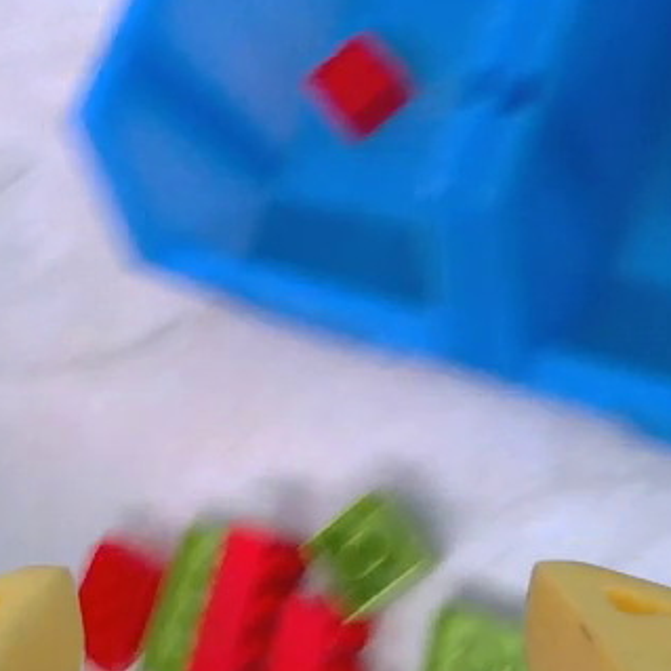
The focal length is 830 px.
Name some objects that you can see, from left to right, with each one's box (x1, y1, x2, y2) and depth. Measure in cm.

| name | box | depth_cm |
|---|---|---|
| green toy brick | [307, 492, 435, 616] | 28.8 |
| red toy brick | [309, 34, 410, 139] | 34.9 |

